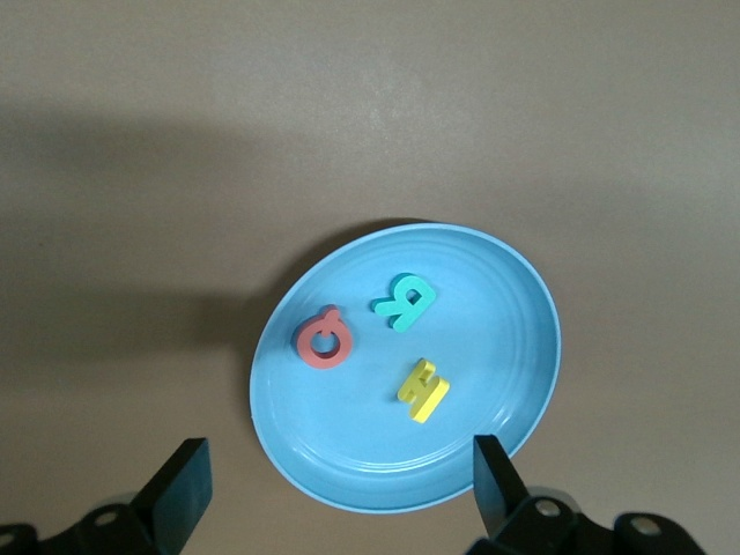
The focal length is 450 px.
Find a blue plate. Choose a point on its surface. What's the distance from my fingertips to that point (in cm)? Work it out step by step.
Where the fingertips would meet: at (343, 442), depth ≈ 16.4 cm
Blue plate: at (509, 348), depth ≈ 29.4 cm
Ahead = object depth - fingertip depth = 29.4 - 16.4 = 13.0 cm
Right of the fingertips ≈ 10.1 cm
Down from the fingertips ≈ -1.4 cm
Straight-line distance = √(ahead² + right² + down²) = √(13.0² + 10.1² + (-1.4)²) = 16.5 cm
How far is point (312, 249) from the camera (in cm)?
25.3
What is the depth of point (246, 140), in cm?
22.8
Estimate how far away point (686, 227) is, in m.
0.310
